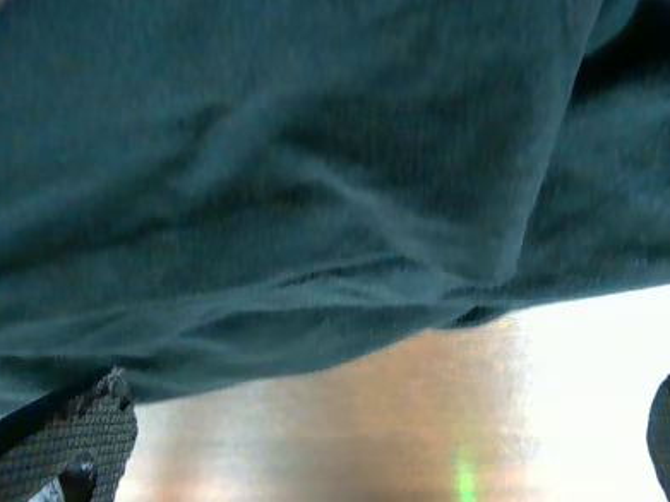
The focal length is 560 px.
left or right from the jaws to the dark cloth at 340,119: left
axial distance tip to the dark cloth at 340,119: 9.0 centimeters
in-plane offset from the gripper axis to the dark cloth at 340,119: left by 1.6 centimeters / up by 2.2 centimeters
